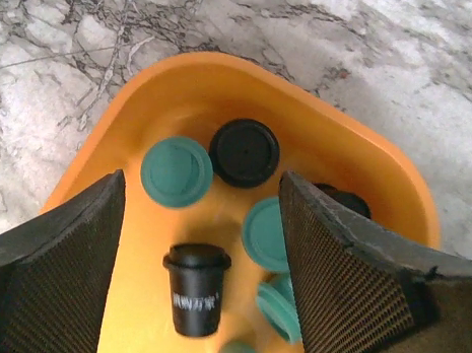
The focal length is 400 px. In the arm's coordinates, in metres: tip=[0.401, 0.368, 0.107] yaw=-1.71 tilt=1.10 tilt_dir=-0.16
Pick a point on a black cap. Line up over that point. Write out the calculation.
Black cap: at (245, 151)
Going straight down, the gripper lands at: (192, 195)
Gap right in the image: about 0.026 m
Gap up in the image: about 0.022 m
Image right, in the arm's axes = (cos(yaw), sin(yaw)) = (cos(-1.71), sin(-1.71)) = (-0.139, -0.990)
Image up, in the arm's axes = (-sin(yaw), cos(yaw)) = (0.990, -0.139)
Move = gap right * image right + gap up * image up = 0.026 * (-0.139, -0.990) + 0.022 * (0.990, -0.139) = (0.018, -0.029) m
Goal = tip + move = (0.401, 0.368) + (0.018, -0.029) = (0.419, 0.339) m
Length of the move = sqrt(0.018^2 + (-0.029)^2) = 0.034 m
Lined up before the move (within 0.02 m)? 0.034 >= 0.02, so no
